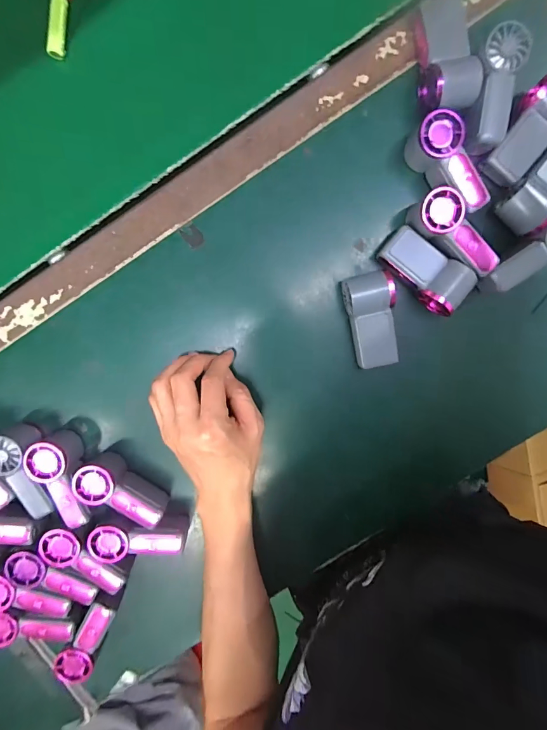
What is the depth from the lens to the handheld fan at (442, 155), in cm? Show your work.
Edges: (433, 110), (470, 213)
Physical size across the view ≈ 10.1 cm
Size in the image = √((470 - 433)² + (213 - 110)²) = 109 px
Focal length ≈ 380 px
Depth = focal length · physical size / size in the image = 380 · 10.1 / 109 = 35.2 cm
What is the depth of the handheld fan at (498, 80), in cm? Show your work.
Edges: (514, 20), (474, 155)
Physical size across the view ≈ 12.8 cm
Size in the image = √((514 - 474)² + (155 - 20)²) = 141 px
Depth = focal length · physical size / size in the image = 380 · 12.8 / 141 = 34.5 cm
